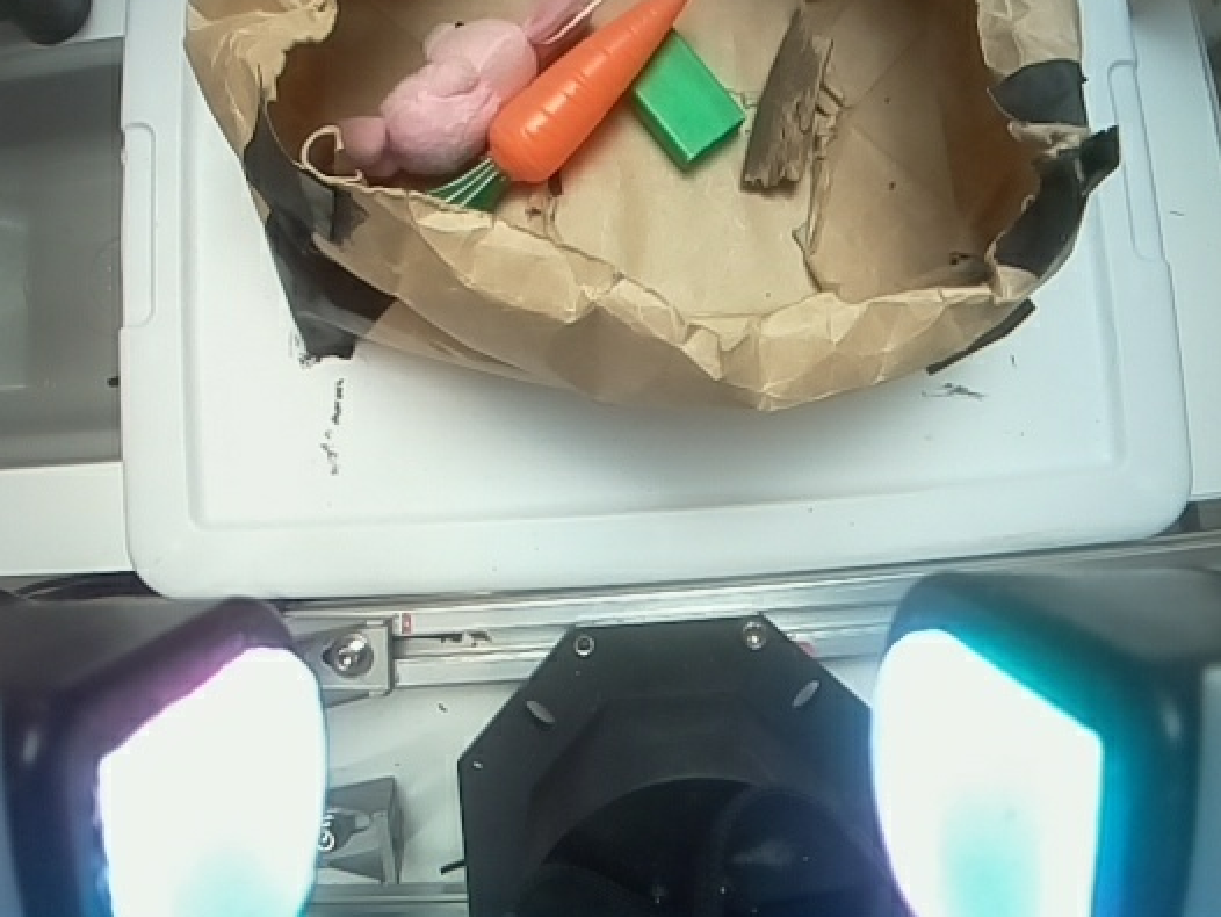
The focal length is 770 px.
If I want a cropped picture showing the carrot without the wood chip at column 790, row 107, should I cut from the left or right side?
Right.
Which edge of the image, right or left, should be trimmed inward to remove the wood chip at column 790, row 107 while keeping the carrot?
Right.
